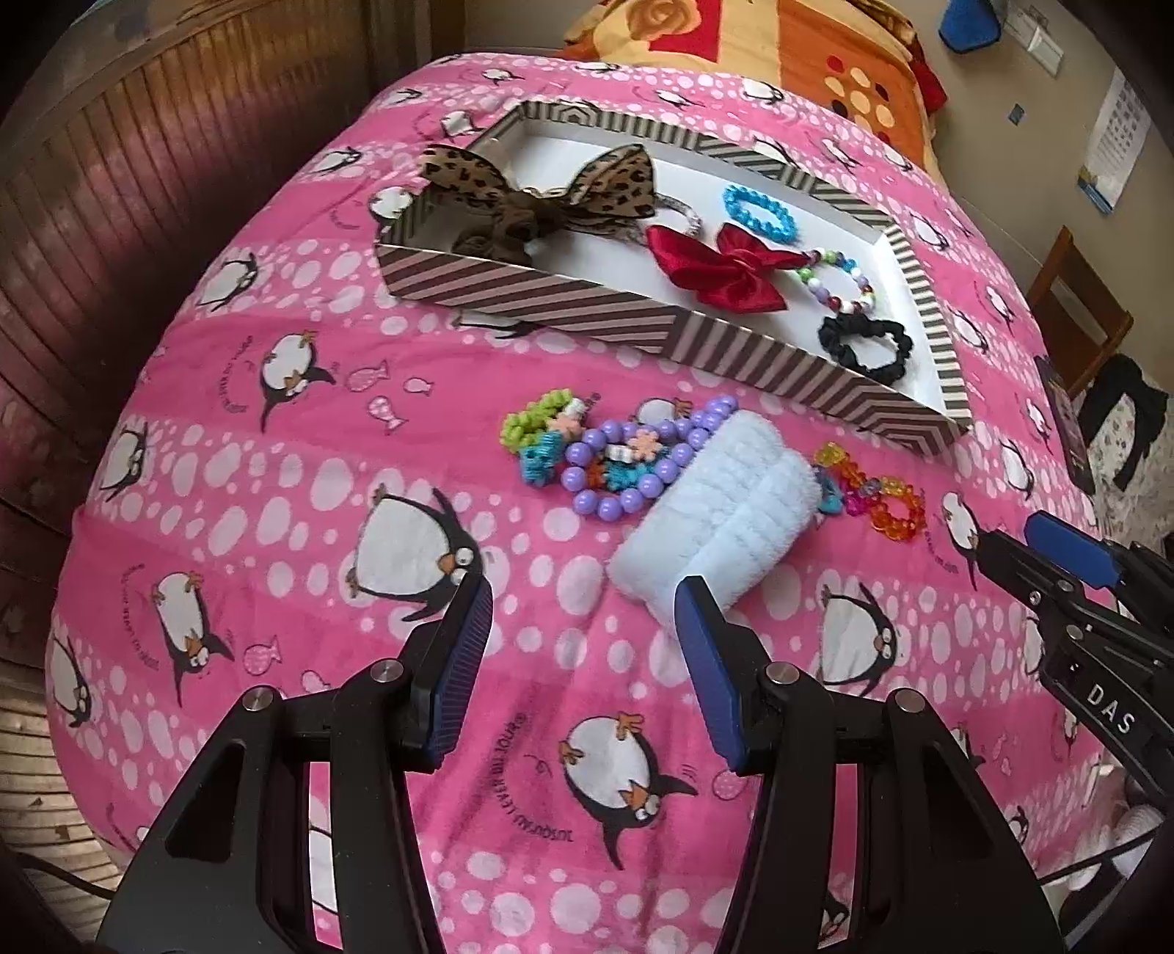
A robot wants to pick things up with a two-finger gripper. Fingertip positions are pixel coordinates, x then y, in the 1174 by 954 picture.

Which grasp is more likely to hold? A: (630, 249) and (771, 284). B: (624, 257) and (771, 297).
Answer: B

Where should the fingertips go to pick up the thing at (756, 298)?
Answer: [[629, 281], [774, 314]]

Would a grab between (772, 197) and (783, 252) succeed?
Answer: No

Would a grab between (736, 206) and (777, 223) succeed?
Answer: No

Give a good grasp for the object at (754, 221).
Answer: [[708, 191], [806, 240]]

